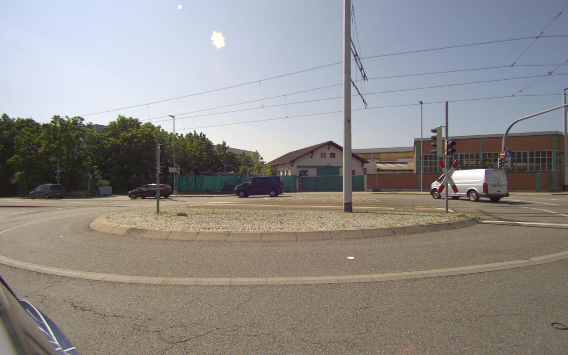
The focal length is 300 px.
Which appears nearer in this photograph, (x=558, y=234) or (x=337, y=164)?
(x=558, y=234)

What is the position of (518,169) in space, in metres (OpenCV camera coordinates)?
(23.86, -0.67, 29.50)

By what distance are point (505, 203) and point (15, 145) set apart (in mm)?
64459

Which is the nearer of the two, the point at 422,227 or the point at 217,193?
the point at 422,227

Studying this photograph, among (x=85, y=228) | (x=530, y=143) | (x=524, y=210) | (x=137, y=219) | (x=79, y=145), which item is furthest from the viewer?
(x=79, y=145)

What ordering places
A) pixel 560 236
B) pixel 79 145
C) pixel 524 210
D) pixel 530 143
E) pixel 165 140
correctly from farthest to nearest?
pixel 165 140, pixel 79 145, pixel 530 143, pixel 524 210, pixel 560 236

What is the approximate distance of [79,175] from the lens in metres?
40.9

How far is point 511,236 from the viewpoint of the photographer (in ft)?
21.5

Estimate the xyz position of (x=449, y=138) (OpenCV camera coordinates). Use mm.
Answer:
(18309, -4003, 31755)

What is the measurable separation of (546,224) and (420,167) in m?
26.1

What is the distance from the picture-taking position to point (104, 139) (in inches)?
1828

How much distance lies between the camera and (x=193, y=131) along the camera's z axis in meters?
62.2

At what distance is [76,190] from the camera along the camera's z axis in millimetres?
41046

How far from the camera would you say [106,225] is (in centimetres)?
843

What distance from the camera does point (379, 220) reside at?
7.97 metres

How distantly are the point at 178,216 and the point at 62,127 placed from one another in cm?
3927

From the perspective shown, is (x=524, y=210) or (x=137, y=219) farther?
(x=524, y=210)

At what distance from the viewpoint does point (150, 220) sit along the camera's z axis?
9257 millimetres

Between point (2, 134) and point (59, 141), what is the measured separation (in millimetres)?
19602

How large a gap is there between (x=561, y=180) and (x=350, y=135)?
1182 inches

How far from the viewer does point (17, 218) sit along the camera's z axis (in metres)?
13.8

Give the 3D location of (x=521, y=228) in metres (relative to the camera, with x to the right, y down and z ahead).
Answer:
(6.28, 1.30, 7.64)

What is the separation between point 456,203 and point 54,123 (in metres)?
49.0
